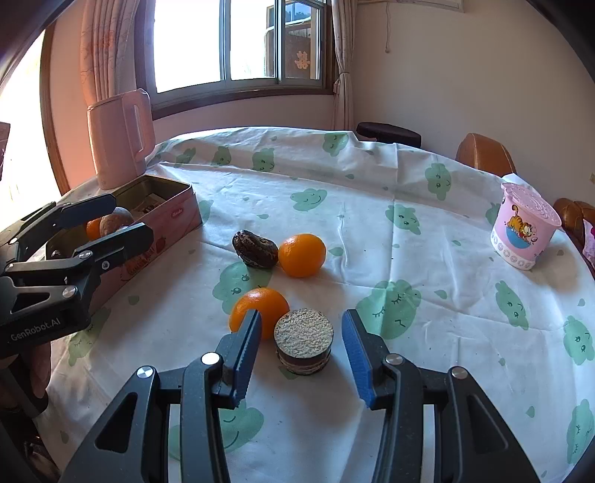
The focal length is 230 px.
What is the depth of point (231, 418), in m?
0.105
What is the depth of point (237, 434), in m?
0.097
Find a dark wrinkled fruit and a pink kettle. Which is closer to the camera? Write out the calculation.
Dark wrinkled fruit: at (257, 252), depth ≈ 18.3 cm
Pink kettle: at (125, 133), depth ≈ 33.2 cm
Compare the depths: 18.3 < 33.2
Closer to the camera: dark wrinkled fruit
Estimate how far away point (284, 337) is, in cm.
12.0
